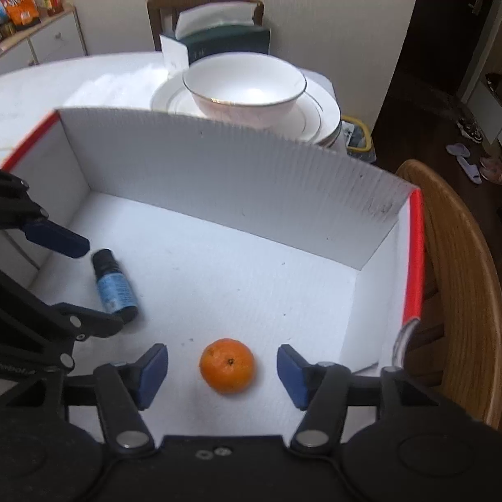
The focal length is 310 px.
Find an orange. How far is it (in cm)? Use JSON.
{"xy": [228, 366], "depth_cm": 18.8}
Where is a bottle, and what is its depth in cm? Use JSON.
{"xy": [113, 284], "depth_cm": 21.7}
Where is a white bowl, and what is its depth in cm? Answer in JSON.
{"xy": [245, 88], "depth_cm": 26.9}
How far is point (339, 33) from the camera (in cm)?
76.0
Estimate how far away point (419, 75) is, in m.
1.794
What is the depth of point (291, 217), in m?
0.225
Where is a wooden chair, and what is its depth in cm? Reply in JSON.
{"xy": [476, 295], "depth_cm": 22.2}
